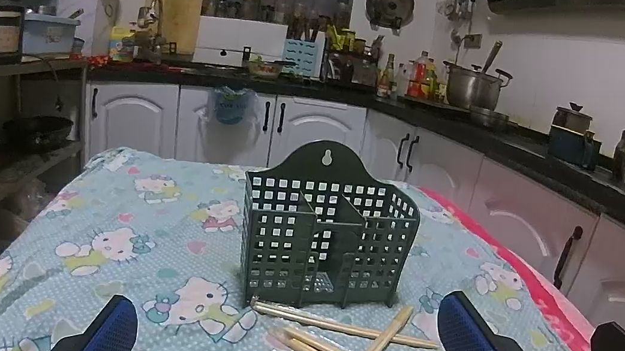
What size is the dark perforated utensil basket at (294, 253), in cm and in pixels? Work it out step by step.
Actual size ≈ 17.4 cm
Edges: (330, 141), (330, 302)
Size in pixels = 302 - 141 = 161 px
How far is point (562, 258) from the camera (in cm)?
52.4
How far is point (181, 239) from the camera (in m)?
0.475
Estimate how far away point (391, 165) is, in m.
1.345
